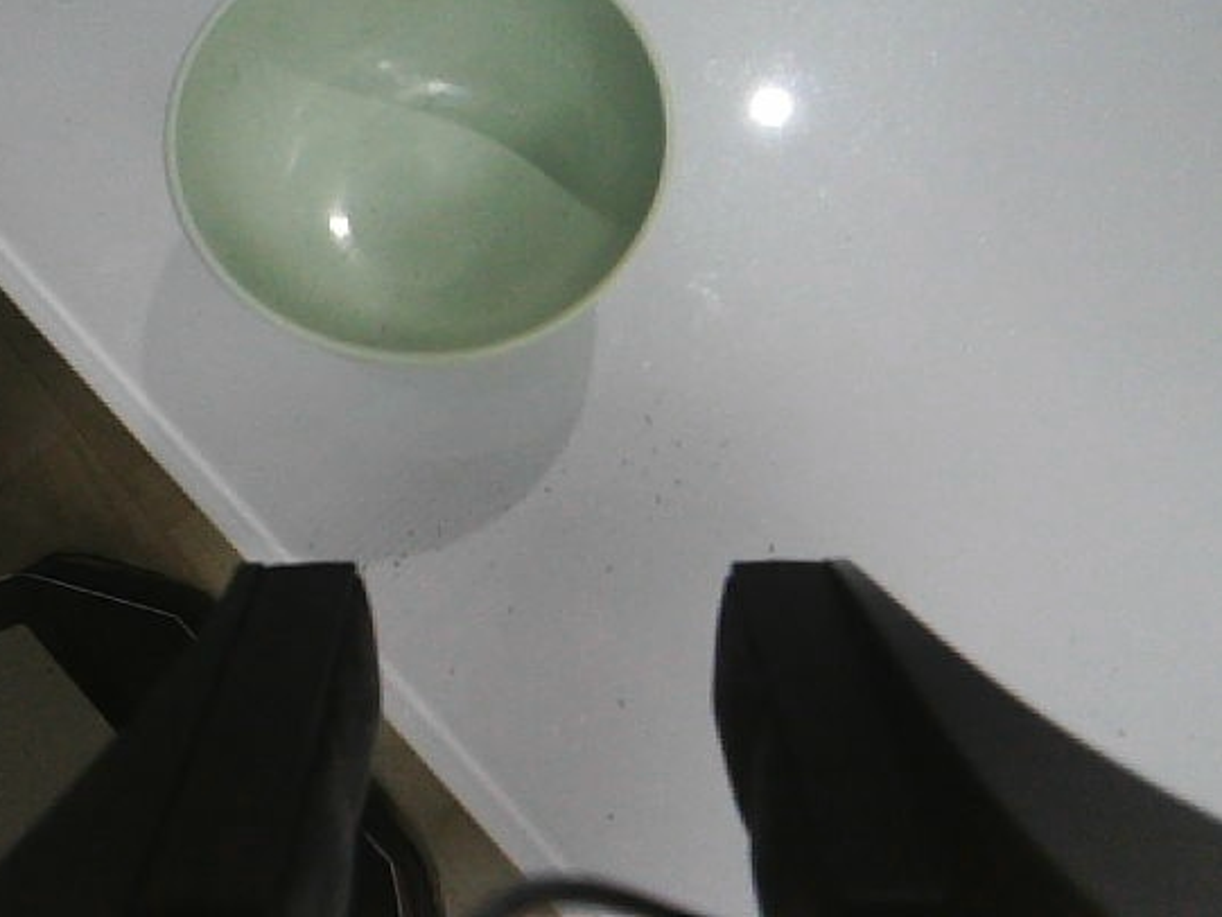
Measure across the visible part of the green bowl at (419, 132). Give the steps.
True size ~ 13.0 cm
Opposite edges: (168, 138), (665, 138)
Apparent size = 665 - 168 = 497 px
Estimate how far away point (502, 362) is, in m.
0.337
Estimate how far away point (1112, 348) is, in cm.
34.4
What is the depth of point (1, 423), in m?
1.103
